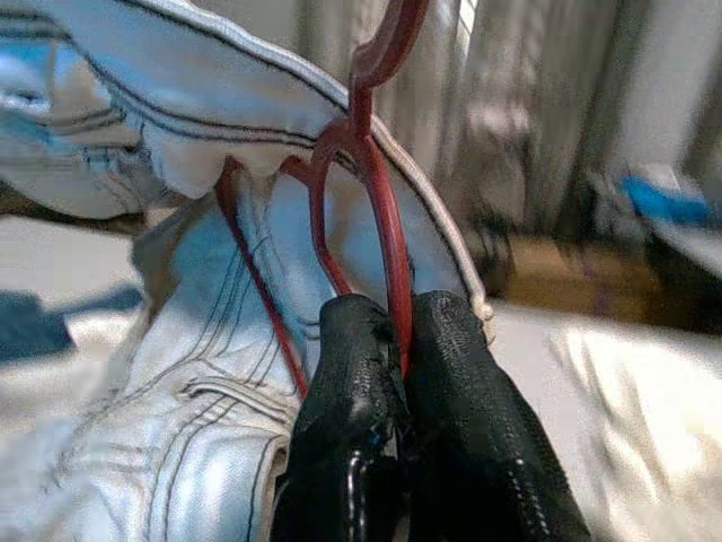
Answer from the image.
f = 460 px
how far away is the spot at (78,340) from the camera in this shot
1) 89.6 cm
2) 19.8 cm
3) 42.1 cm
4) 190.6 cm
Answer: 3
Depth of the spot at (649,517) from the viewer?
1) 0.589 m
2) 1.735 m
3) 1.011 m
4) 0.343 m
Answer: 4
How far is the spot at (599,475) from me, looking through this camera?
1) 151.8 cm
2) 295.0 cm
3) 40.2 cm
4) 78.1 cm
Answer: 3
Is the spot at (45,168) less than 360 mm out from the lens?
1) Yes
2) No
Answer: 1
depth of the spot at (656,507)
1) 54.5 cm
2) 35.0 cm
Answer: 2
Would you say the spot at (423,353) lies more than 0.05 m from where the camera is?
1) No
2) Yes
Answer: 2
